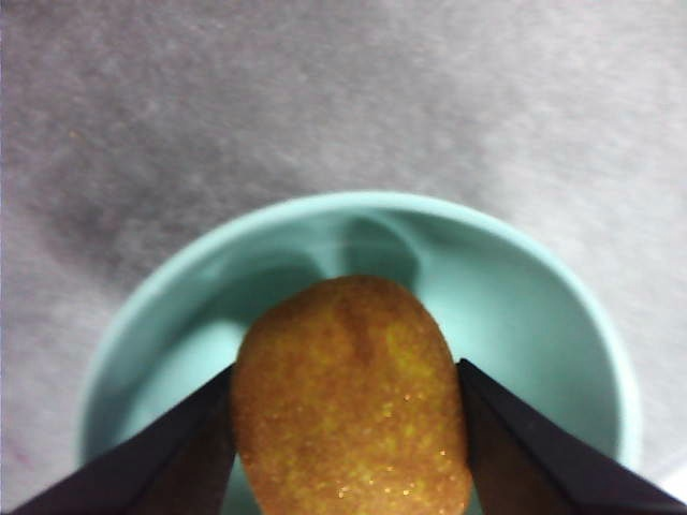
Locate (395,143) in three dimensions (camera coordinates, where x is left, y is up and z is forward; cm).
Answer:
(-1.3, 3.5, 14.8)

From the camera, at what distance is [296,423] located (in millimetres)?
92

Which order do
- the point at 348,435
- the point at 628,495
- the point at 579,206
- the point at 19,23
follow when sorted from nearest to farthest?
the point at 628,495 < the point at 348,435 < the point at 19,23 < the point at 579,206

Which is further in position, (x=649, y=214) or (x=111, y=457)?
(x=649, y=214)

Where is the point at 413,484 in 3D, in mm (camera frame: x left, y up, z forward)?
(-11, -42, 90)

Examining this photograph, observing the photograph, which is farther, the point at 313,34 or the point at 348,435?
the point at 313,34

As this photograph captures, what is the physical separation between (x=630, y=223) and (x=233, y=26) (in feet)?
0.453

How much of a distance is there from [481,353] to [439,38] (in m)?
0.095

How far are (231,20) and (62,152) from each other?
61 millimetres

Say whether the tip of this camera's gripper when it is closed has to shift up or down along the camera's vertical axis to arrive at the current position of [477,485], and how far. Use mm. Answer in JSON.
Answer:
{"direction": "down", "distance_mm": 20}

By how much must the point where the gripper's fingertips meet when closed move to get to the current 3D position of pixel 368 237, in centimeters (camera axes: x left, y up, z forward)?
(-0.4, 3.6, 2.1)

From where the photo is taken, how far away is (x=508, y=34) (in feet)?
0.472

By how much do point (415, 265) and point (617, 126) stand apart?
77mm

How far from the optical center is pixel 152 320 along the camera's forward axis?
0.408 feet

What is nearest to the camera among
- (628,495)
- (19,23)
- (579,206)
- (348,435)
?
(628,495)

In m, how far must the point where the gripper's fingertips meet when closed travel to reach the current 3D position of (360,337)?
0.028

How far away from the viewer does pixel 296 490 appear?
3.52 inches

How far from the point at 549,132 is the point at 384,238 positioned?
62 mm

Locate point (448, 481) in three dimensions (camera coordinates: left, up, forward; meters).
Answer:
(-0.019, -0.043, 0.095)

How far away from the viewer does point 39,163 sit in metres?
0.141

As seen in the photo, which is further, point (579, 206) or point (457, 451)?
point (579, 206)

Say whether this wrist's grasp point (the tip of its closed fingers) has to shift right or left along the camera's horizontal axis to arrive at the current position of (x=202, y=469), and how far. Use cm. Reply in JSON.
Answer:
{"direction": "left", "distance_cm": 3.0}

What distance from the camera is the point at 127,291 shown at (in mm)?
152

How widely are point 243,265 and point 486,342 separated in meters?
0.077

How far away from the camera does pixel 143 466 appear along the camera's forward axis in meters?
0.078

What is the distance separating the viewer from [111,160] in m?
0.142

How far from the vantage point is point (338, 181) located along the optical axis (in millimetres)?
149
